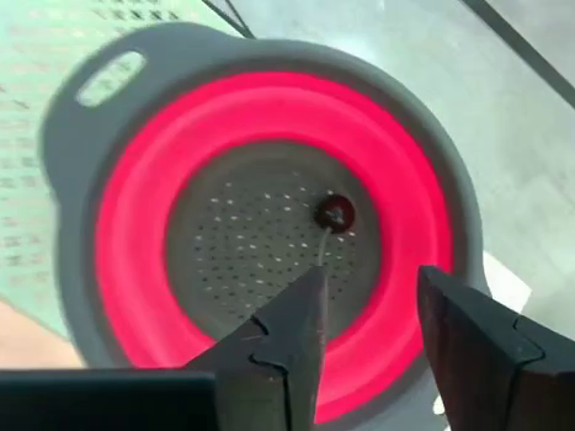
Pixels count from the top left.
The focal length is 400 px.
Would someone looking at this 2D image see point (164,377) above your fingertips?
no

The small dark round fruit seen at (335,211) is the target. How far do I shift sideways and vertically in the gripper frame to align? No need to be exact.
left 2cm / down 3cm

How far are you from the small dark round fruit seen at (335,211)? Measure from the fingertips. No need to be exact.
~16cm

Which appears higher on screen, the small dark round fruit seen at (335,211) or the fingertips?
the small dark round fruit seen at (335,211)

